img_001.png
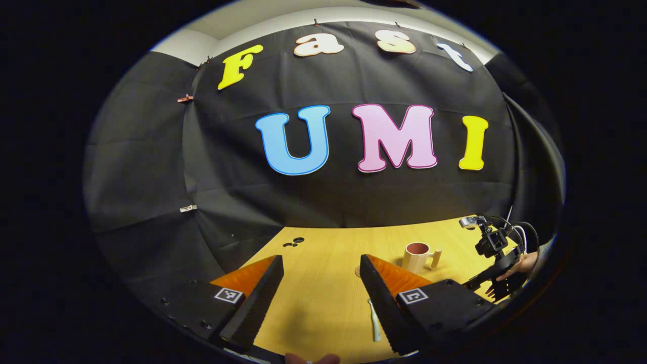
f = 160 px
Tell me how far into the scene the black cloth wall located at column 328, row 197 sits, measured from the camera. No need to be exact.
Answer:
73 centimeters
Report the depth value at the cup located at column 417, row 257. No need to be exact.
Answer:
35 centimeters
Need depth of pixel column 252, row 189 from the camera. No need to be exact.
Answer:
76 centimeters
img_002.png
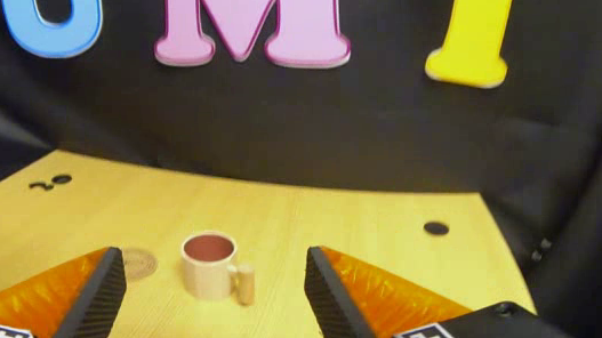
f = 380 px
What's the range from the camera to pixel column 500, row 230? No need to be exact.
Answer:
80 centimeters
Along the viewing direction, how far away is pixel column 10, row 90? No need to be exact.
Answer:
69 centimeters
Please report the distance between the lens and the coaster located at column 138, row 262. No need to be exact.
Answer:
55 centimeters
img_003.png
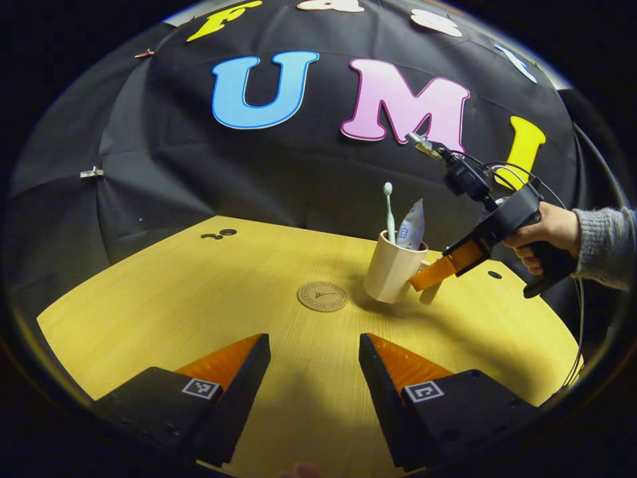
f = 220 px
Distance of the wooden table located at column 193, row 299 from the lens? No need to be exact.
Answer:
29 centimeters
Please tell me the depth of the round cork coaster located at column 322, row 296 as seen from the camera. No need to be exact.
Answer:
36 centimeters
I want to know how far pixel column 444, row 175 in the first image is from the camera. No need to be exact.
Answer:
59 centimeters
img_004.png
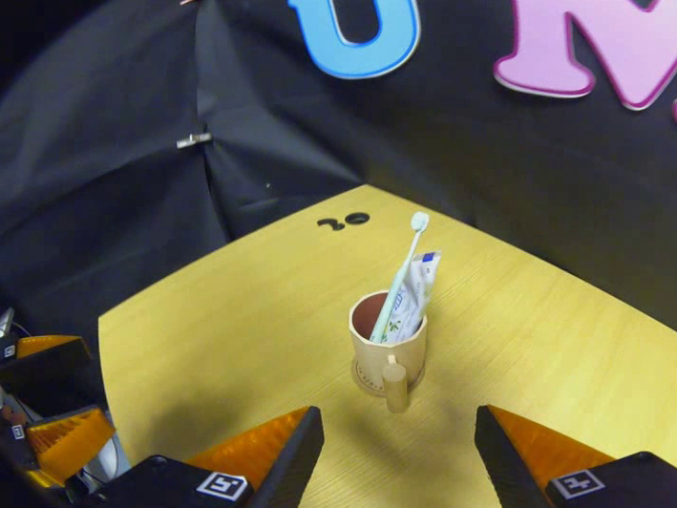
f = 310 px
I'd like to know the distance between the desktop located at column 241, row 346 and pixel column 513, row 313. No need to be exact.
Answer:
39 centimeters
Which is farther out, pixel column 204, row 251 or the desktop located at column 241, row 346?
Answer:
Pixel column 204, row 251
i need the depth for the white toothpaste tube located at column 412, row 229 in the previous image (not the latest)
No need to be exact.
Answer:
27 centimeters
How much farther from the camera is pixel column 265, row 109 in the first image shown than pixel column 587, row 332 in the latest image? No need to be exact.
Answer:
33 centimeters
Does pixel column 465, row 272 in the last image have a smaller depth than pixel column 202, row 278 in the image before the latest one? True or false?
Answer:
False
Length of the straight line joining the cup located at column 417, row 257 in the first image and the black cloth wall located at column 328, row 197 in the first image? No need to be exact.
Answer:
48 centimeters
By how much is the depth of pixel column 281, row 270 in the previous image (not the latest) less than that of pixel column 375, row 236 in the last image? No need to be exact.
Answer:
17 centimeters
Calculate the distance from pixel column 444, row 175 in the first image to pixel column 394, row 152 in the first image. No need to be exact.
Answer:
28 centimeters
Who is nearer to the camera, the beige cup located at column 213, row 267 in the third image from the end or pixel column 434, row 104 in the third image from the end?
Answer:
The beige cup located at column 213, row 267 in the third image from the end
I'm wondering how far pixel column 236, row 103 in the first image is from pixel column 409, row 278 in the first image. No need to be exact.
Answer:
92 centimeters
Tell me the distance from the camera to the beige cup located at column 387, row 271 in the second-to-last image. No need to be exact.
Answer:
28 centimeters
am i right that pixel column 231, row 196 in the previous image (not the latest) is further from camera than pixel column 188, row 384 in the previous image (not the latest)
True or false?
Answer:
True
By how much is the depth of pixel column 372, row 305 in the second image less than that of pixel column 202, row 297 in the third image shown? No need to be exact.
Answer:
19 centimeters
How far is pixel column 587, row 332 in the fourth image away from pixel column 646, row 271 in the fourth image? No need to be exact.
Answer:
14 centimeters
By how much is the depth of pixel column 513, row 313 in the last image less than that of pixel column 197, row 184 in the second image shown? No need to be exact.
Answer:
44 centimeters
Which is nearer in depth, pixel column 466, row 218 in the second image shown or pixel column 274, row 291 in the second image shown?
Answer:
Pixel column 274, row 291 in the second image shown
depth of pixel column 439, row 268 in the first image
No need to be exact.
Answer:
35 centimeters
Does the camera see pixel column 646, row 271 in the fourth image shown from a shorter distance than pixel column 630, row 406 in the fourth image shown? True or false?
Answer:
False
